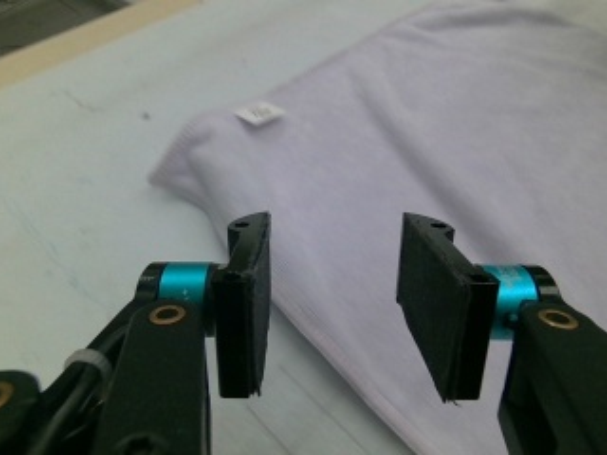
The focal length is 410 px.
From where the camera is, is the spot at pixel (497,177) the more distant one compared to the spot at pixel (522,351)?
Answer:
Yes
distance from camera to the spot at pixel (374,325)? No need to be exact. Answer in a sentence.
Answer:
The distance from the camera to the spot at pixel (374,325) is 18 cm.
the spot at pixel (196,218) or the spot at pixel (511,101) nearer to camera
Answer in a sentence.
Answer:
Between the spot at pixel (196,218) and the spot at pixel (511,101), the one more in the foreground is the spot at pixel (196,218).
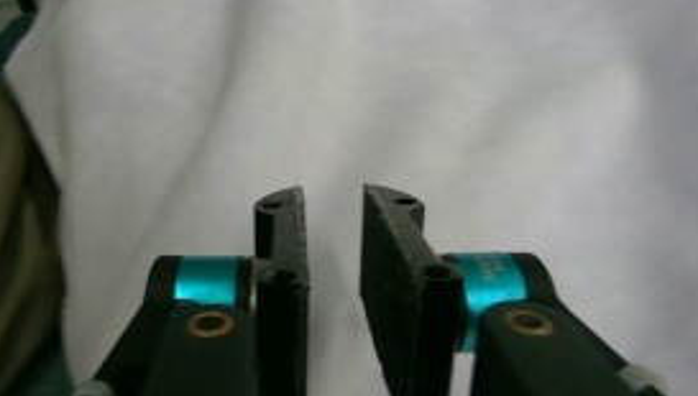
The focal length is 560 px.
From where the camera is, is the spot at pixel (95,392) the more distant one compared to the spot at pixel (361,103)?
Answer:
No
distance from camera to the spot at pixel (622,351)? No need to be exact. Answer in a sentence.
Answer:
The distance from the camera to the spot at pixel (622,351) is 16 cm.
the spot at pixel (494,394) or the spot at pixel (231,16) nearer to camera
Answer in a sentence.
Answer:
Between the spot at pixel (494,394) and the spot at pixel (231,16), the one more in the foreground is the spot at pixel (494,394).
